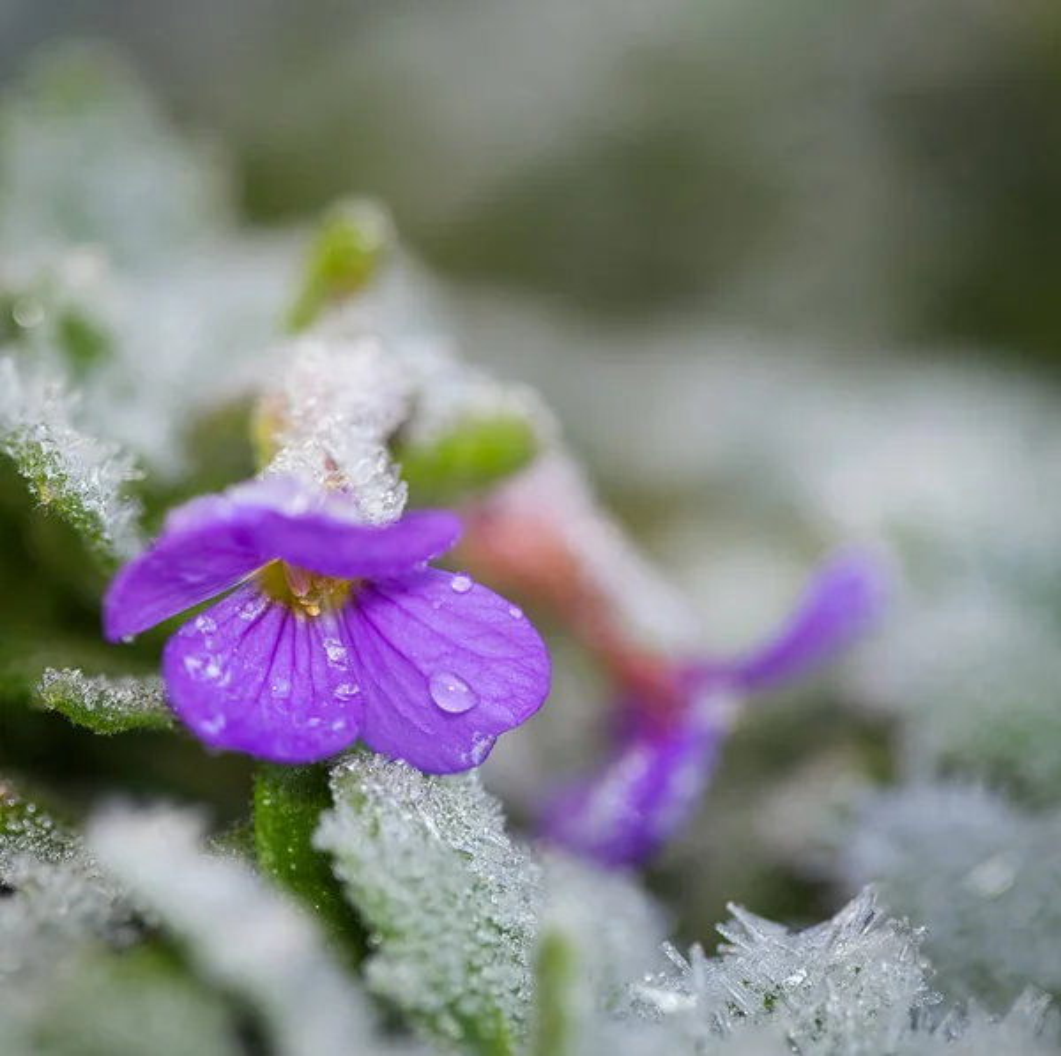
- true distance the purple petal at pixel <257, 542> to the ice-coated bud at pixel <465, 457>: 1.9 centimeters
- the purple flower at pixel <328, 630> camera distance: 7.3 centimeters
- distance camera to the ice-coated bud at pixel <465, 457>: 8.5 centimeters
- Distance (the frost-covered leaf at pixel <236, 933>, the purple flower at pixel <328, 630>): 1.9 centimeters
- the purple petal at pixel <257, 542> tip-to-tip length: 1.2 centimeters
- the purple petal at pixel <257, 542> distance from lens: 6.8 centimeters
